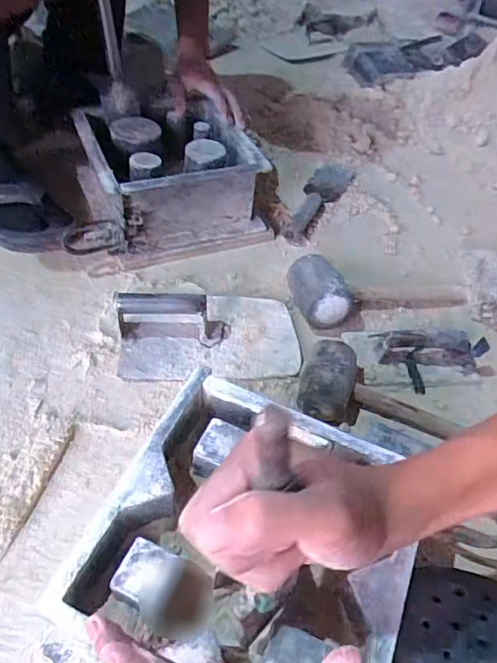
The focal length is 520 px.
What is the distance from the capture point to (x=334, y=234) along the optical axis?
852 millimetres

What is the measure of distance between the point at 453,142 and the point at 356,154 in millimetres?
273

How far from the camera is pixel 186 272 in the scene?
0.737 meters

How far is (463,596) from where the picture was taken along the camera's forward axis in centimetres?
43.2

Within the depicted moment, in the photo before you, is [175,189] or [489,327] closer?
[175,189]

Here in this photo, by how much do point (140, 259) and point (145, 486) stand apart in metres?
0.411

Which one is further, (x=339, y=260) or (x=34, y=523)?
(x=339, y=260)

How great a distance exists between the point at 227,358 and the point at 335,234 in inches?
12.90

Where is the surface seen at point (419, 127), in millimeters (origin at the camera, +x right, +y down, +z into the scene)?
(386, -460, 1163)

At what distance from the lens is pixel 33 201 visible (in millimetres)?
760

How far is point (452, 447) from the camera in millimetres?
271

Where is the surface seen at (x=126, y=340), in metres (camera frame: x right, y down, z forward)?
(-0.153, 0.012, 0.649)

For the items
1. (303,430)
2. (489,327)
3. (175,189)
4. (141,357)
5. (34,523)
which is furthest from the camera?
(489,327)

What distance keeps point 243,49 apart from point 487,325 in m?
0.935

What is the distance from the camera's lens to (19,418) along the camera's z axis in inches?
22.64

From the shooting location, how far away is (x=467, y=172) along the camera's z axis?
1.056m

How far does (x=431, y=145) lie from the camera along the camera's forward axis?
3.644 ft

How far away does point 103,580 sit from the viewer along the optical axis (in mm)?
405

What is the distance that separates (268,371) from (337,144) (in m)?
0.588

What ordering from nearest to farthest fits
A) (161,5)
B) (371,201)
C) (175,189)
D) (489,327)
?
(175,189), (489,327), (371,201), (161,5)

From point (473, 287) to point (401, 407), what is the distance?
0.293 m

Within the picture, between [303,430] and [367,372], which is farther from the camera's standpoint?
[367,372]

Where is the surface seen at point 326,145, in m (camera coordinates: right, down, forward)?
(0.153, -0.368, 1.019)
